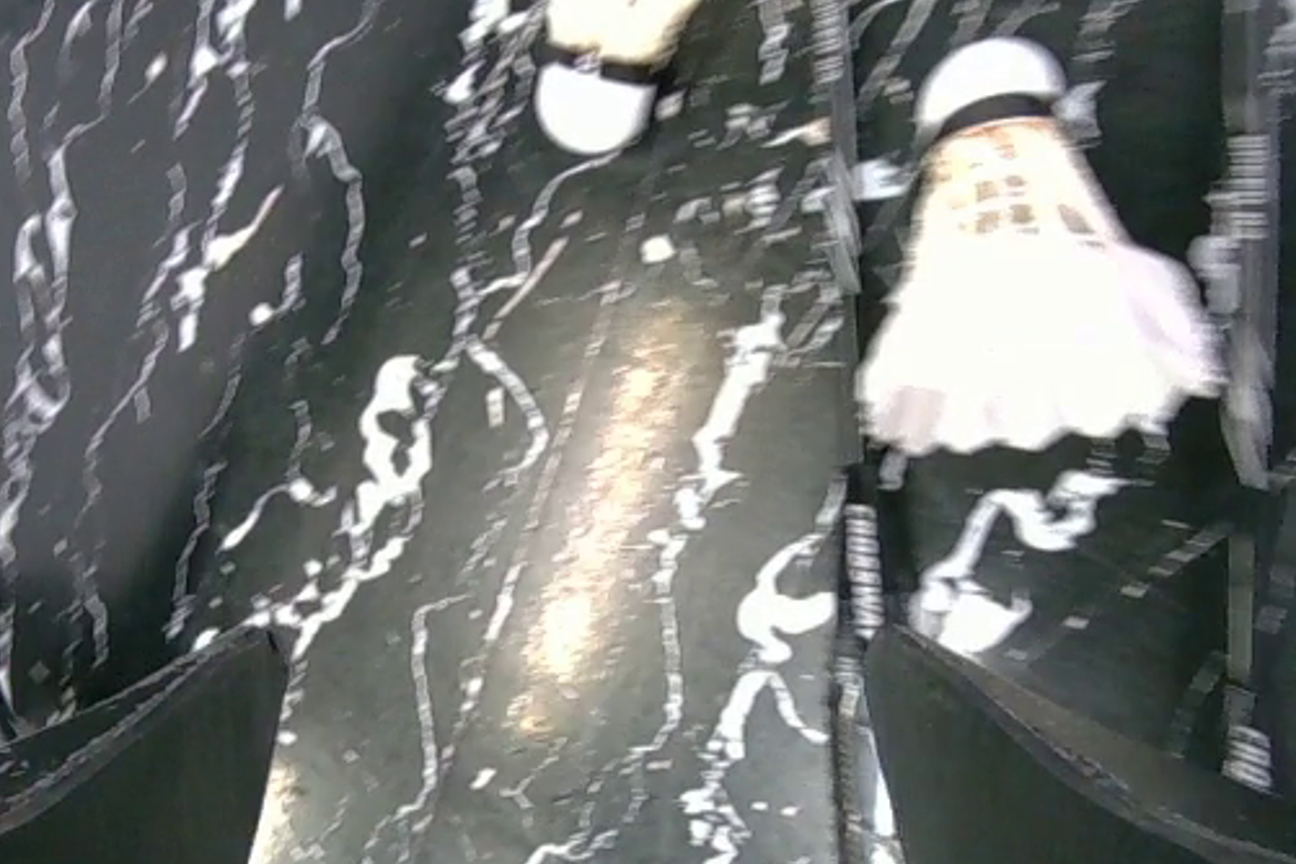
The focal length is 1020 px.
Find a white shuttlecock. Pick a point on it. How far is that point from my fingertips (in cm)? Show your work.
Where the fingertips would meet: at (577, 652), depth ~ 14.9 cm
White shuttlecock: at (1036, 329), depth ~ 18.9 cm
Forward = object depth - fingertip depth = 18.9 - 14.9 = 4.0 cm
Right of the fingertips ~ 8.5 cm
Down from the fingertips ~ -5.5 cm
Straight-line distance = sqrt(forward**2 + right**2 + down**2) = sqrt(4.0**2 + 8.5**2 + (-5.5)**2) = 10.9 cm
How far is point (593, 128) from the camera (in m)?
0.25
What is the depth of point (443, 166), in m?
0.29
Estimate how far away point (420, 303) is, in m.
0.30
